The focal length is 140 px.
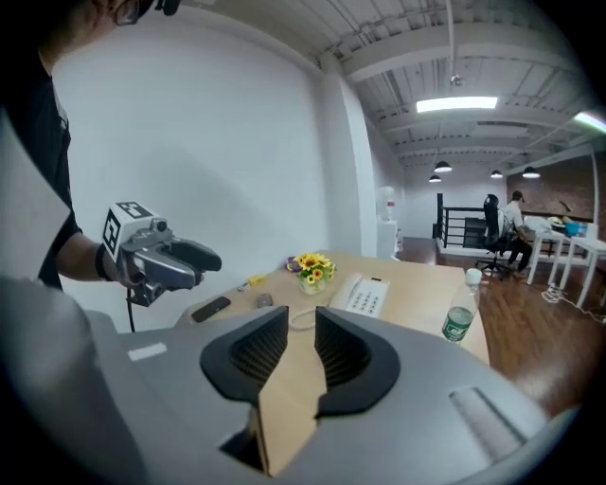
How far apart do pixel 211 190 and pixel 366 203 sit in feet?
4.29

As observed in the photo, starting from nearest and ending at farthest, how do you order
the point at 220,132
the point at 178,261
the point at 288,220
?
the point at 178,261, the point at 220,132, the point at 288,220

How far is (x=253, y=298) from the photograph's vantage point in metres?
0.60

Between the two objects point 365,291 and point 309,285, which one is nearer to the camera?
point 365,291

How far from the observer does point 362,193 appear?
48.89 inches

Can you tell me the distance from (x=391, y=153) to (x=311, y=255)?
4.47 metres

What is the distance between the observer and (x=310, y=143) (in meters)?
1.07

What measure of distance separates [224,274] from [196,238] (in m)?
0.23

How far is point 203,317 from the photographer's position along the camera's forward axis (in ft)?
1.49

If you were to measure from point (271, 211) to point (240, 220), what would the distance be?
0.663 feet

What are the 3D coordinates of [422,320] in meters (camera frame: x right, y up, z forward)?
(0.372, -0.257, 0.334)

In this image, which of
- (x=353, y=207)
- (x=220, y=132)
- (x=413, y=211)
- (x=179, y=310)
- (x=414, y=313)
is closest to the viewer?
(x=414, y=313)

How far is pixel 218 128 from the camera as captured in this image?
0.57 metres

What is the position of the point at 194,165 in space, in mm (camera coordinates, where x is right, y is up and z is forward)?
(-507, 340, 524)

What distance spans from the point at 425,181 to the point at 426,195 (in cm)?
55.7

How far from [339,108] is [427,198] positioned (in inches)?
218.62

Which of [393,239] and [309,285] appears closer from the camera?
[309,285]

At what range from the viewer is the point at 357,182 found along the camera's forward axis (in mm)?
1165

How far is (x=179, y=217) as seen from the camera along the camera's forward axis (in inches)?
19.88

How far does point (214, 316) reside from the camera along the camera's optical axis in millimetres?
479

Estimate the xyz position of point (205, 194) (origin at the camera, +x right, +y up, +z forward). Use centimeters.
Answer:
(-46.3, 20.8, 58.2)

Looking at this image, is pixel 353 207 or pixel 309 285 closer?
pixel 309 285

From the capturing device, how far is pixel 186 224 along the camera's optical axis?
528mm
